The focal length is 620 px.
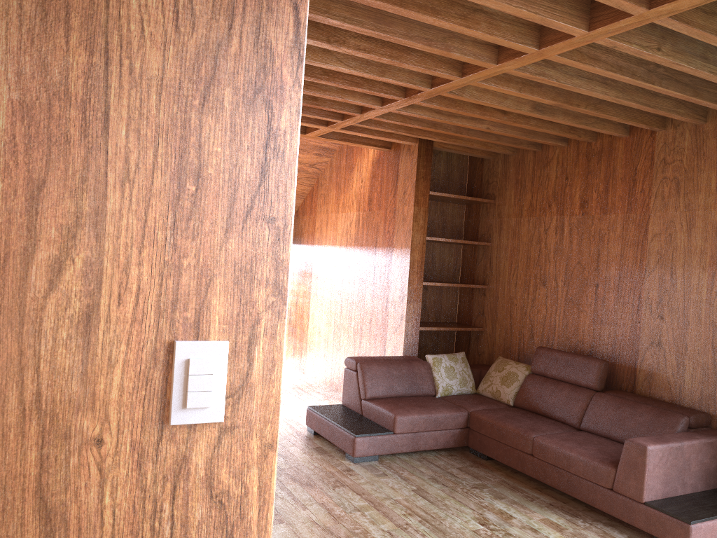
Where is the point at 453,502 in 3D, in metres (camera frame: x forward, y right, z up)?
(3.45, 0.47, -1.28)

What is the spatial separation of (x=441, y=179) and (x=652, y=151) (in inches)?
78.8

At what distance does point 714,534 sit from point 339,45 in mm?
2957

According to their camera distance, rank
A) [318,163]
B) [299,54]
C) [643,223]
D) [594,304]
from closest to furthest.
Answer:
1. [299,54]
2. [643,223]
3. [594,304]
4. [318,163]

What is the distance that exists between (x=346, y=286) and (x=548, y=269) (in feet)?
6.68

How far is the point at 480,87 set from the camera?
338 centimetres

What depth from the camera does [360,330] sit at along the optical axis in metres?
5.78

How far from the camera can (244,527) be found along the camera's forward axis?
3.26 ft

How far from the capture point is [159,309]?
2.99ft

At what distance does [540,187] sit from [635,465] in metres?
2.47

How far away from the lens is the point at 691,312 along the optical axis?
3.82m

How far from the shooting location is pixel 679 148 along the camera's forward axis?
13.0 ft

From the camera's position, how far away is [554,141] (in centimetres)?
471

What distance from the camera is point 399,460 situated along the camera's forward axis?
4116 mm

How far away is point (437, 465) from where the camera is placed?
407 centimetres

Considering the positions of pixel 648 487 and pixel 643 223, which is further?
pixel 643 223

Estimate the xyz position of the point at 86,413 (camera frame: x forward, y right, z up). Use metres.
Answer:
(0.87, -0.40, -0.20)

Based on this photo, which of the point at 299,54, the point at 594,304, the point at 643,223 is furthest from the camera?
the point at 594,304

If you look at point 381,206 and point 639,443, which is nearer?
point 639,443

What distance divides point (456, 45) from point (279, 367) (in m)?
2.30

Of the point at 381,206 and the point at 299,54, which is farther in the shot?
the point at 381,206

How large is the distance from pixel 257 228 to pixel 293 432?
12.6 ft

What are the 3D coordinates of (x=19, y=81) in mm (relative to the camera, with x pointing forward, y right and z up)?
(812, -456, 250)
